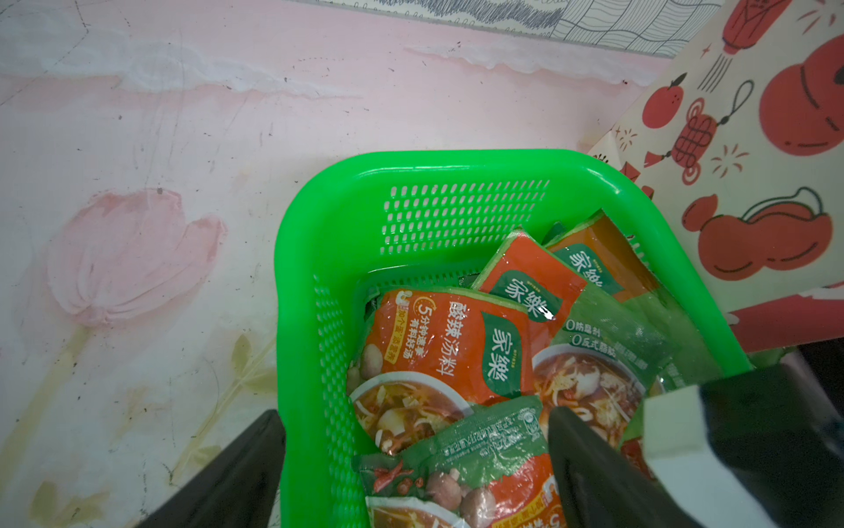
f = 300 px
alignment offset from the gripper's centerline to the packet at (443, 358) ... right by 1 in and down by 2 in
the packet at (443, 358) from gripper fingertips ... 4 in
